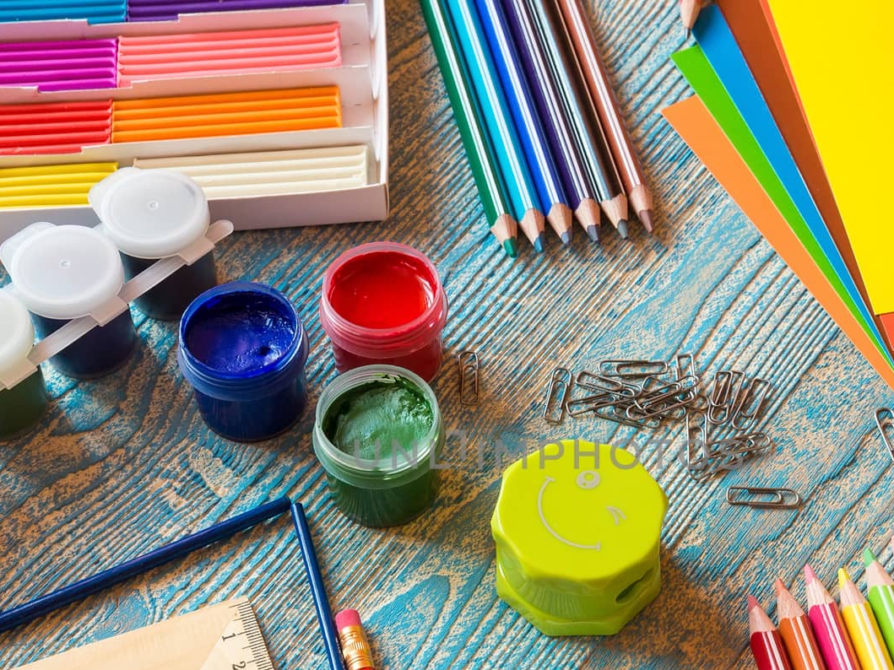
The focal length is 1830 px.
<question>What's the depth of the gouache jar near (x=245, y=359) in this frame?
(A) 0.86 meters
(B) 0.34 meters
(C) 0.54 meters</question>
<answer>(C)</answer>
<question>What's the depth of the green smiley sharpener near (x=578, y=537) in this frame?
(A) 0.51 meters
(B) 1.07 meters
(C) 0.74 meters
(D) 0.35 meters</question>
<answer>(A)</answer>
<question>What's the depth of the red paint jar near (x=385, y=310) in this frame?
(A) 0.56 meters
(B) 1.15 meters</question>
<answer>(A)</answer>
